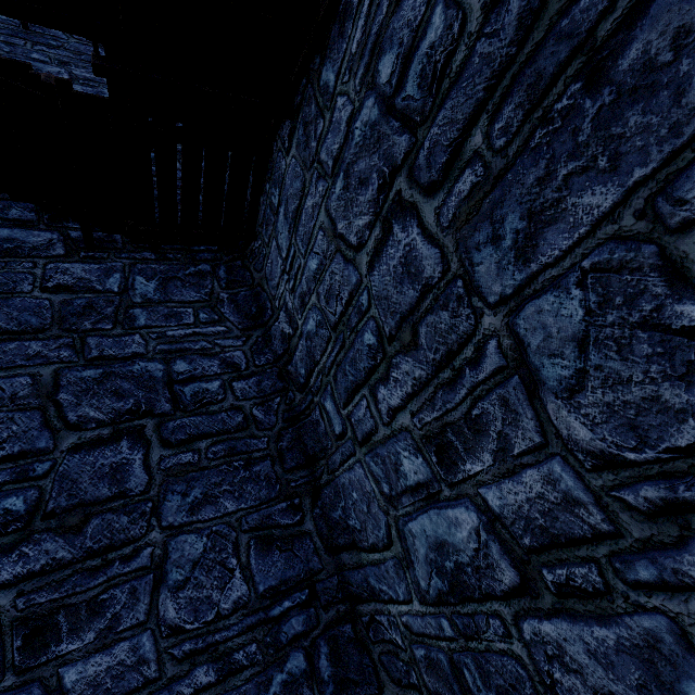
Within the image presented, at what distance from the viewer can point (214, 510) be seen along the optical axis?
3.65m

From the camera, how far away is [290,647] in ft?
10.6

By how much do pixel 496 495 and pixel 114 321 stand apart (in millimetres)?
4718

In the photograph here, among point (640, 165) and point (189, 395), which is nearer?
point (640, 165)

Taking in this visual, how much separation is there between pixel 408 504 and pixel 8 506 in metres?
3.54

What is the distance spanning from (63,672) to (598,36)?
503cm

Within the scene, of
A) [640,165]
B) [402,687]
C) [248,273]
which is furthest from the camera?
[248,273]

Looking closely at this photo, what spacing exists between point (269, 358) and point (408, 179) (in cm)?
322

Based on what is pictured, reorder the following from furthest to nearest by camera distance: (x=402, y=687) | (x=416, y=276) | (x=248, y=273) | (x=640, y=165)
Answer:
(x=248, y=273), (x=402, y=687), (x=416, y=276), (x=640, y=165)

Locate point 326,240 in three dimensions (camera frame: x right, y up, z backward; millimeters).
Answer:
(-209, 1053, -3422)

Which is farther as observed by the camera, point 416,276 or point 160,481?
point 160,481

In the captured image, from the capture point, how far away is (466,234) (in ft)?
6.40

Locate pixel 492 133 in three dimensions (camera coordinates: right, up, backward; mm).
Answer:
(728, 1078, -1746)

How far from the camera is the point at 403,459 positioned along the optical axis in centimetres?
269

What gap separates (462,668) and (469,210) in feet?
9.71

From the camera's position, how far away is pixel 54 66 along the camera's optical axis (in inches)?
283

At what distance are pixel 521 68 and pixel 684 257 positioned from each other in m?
1.11

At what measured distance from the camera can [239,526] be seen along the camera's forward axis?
3654 mm

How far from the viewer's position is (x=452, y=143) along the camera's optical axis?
6.46 feet

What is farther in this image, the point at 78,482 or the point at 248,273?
the point at 248,273

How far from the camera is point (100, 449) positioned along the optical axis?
11.8ft

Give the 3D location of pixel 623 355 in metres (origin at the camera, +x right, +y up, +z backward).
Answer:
(1.08, -0.03, -1.36)

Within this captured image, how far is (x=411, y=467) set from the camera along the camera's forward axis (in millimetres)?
2613
